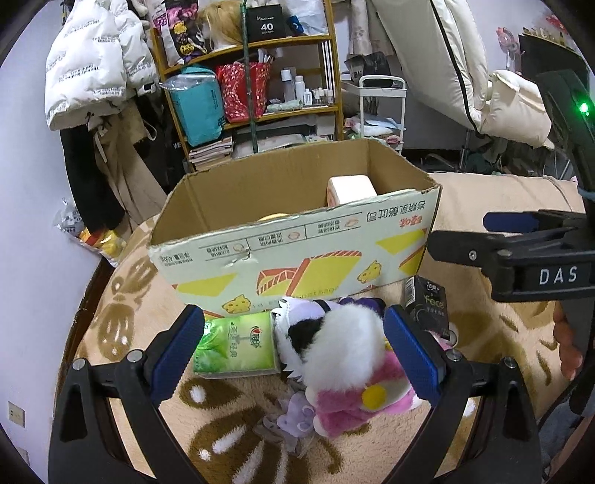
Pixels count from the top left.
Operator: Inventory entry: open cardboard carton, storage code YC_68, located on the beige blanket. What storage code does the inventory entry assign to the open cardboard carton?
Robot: YC_68
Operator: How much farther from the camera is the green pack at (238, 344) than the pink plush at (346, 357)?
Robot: ~2.4 inches.
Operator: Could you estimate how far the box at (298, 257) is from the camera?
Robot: ~6.9 inches.
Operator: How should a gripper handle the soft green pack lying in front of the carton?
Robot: Grip it gently, without squeezing hard.
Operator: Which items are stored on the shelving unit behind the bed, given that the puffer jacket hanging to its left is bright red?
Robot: The jacket hanging to the left is white, not red, and the shelves hold bags, bottles and boxes.
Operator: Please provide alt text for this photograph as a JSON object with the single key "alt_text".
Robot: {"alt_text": "Gripper jaws in front of an open cardboard carton and several small items on a patterned beige blanket, with cluttered shelves behind."}
